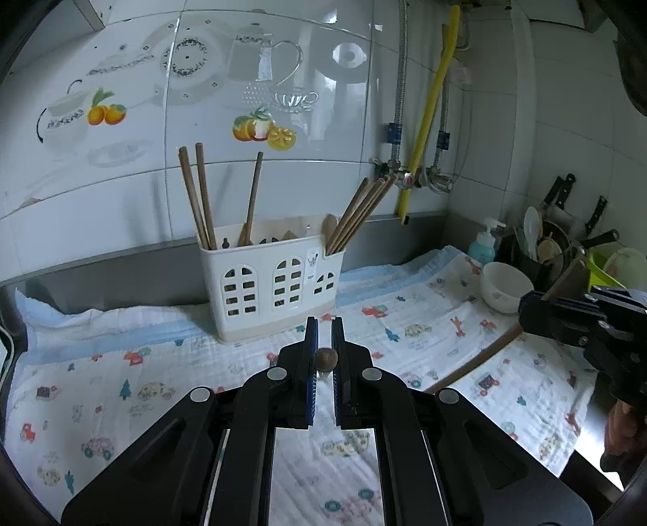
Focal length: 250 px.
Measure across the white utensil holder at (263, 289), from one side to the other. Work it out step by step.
Physical span ~ 15.3 cm
Edges: (265, 220), (285, 329)
Apparent span = sqrt((285 - 265)**2 + (329 - 220)**2) = 111 px
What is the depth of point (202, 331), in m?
0.316
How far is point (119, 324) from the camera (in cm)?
26.4
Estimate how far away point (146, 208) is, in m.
0.281
